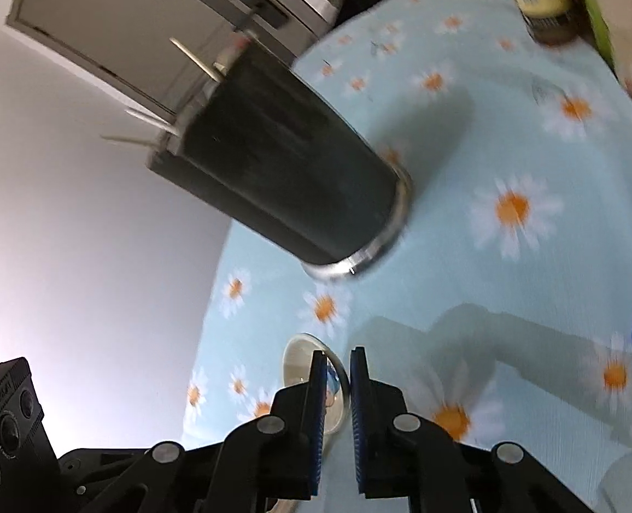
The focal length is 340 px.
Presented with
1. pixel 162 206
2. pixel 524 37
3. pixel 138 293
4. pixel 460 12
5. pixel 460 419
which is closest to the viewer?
pixel 460 419

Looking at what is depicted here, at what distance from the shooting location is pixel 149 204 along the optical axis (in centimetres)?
144.5

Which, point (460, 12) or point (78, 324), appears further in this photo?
point (78, 324)

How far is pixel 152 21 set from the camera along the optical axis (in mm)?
1003

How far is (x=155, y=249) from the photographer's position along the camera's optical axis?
4.702ft

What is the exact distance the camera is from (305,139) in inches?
7.31

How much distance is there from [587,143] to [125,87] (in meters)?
1.766

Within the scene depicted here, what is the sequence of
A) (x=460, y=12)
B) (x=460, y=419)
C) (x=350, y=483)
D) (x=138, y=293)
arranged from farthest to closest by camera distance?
1. (x=138, y=293)
2. (x=460, y=12)
3. (x=350, y=483)
4. (x=460, y=419)

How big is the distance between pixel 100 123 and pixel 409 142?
1.602 metres

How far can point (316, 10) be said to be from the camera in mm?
954

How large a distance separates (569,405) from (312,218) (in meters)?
0.183

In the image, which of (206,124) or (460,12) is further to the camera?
(460,12)

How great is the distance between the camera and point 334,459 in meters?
0.189

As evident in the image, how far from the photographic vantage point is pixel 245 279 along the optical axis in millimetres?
366

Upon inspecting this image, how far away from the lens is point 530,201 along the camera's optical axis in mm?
173

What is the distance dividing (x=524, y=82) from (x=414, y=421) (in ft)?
0.899

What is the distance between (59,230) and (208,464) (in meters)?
1.473

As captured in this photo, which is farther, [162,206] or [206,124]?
[162,206]

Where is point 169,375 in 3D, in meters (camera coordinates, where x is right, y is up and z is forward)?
(-0.672, -0.526, 1.347)

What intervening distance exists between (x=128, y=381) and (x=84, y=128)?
3.809 ft

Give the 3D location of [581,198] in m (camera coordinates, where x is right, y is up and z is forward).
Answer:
(0.153, 0.037, 0.148)

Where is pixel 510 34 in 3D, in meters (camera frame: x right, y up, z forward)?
(0.192, 0.233, 0.244)

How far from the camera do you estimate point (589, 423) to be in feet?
0.329
